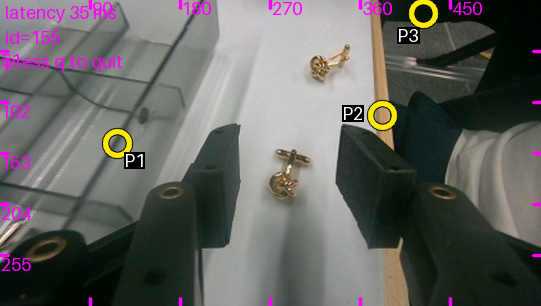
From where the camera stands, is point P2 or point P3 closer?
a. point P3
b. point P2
b
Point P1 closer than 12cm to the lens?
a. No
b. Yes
b
